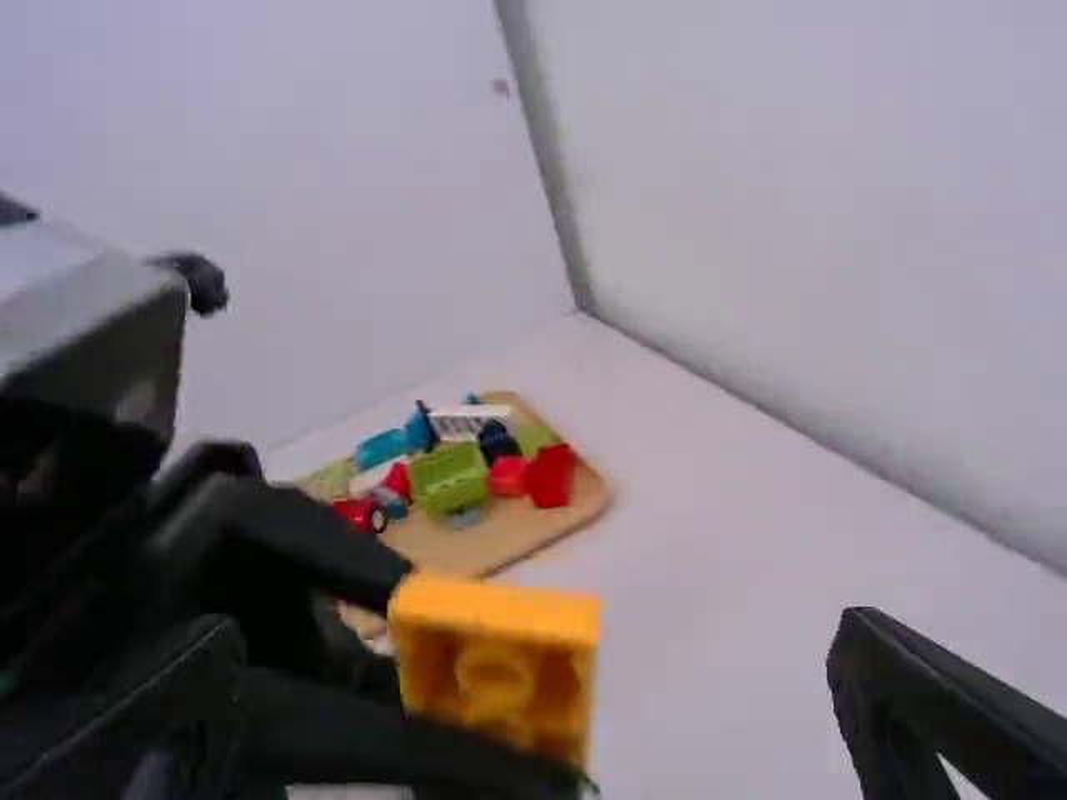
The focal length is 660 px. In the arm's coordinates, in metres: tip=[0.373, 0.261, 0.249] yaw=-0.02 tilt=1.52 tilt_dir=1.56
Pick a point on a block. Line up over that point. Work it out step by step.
Block: at (497, 669)
Going straight down, the gripper lands at: (557, 690)
Error right in the picture ≈ -0.009 m
Error up in the picture ≈ 0.006 m
Picture right, in the arm's axes = (cos(yaw), sin(yaw)) = (cos(-0.02), sin(-0.02)) = (1.000, -0.020)
Picture up, in the arm's axes = (-sin(yaw), cos(yaw)) = (0.020, 1.000)
Move = error right × picture right + error up × picture up = -0.009 × (1.000, -0.020) + 0.006 × (0.020, 1.000) = (-0.009, 0.006) m
Goal = tip + move = (0.373, 0.261) + (-0.009, 0.006) = (0.364, 0.267) m
Length of the move = √((-0.009)² + 0.006²) = 0.011 m
Already lined up (within 0.02 m)? 0.011 < 0.02, so yes
